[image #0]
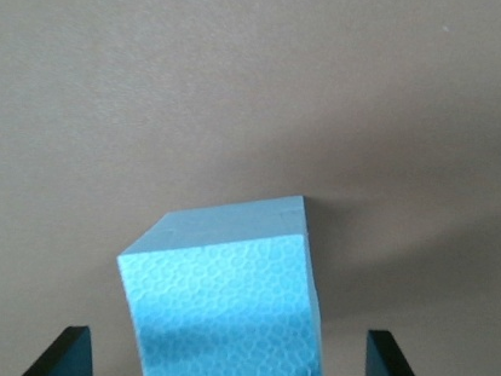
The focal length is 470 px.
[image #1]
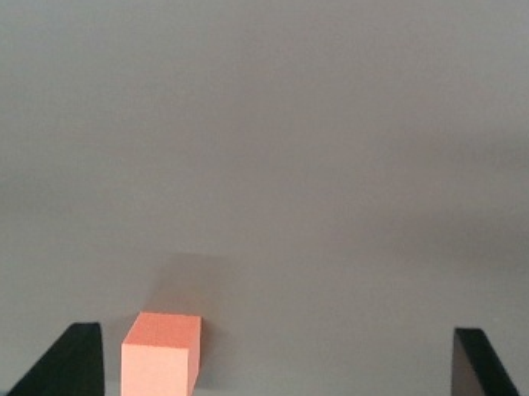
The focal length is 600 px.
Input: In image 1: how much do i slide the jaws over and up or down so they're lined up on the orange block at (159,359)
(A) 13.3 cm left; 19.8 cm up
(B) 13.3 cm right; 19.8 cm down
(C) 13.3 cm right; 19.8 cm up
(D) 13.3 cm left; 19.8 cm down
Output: D
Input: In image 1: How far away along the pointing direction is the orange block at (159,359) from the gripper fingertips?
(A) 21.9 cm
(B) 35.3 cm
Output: B
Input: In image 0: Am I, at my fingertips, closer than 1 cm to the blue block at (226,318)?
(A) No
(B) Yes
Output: A
